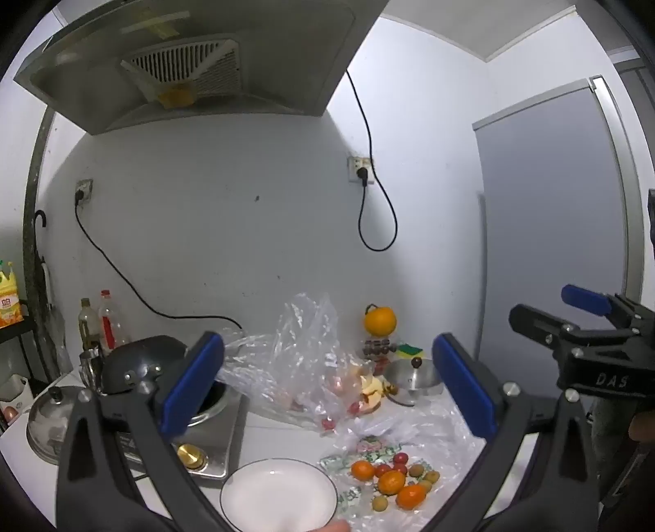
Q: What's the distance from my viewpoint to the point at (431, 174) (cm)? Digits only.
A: 85.0
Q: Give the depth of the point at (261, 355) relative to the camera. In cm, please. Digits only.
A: 56.1
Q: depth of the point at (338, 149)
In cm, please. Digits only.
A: 76.0
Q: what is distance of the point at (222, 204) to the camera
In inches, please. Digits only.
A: 27.0
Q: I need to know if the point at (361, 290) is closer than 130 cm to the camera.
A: yep
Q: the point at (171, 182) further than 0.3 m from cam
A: yep
